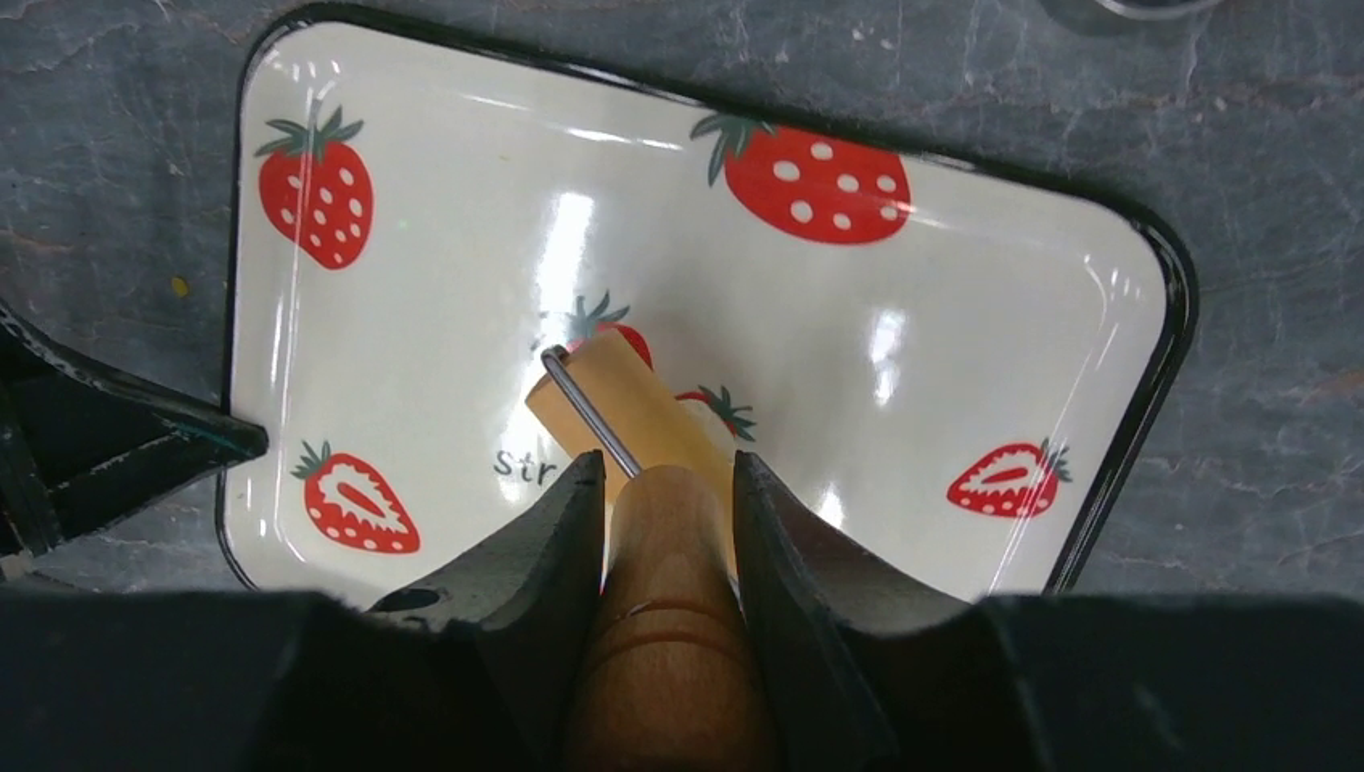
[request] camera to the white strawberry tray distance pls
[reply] approx. 10.2 inches
